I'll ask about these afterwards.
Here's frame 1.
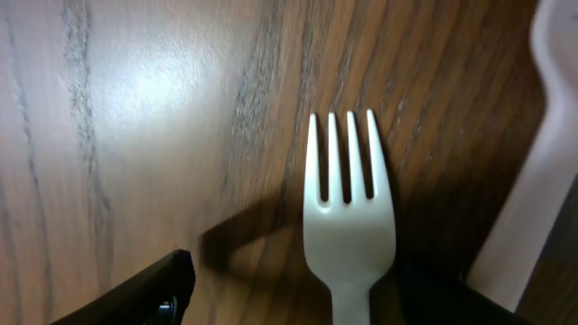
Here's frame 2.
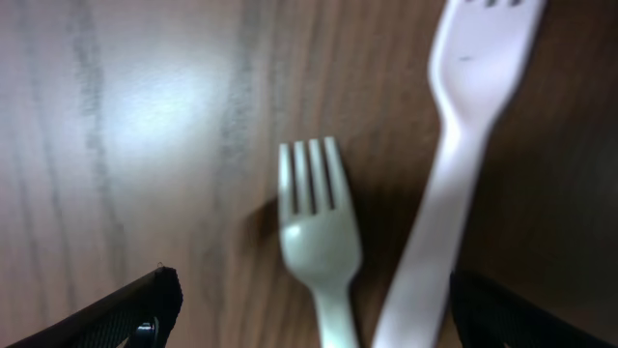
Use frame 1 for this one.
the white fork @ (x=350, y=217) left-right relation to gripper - Right.
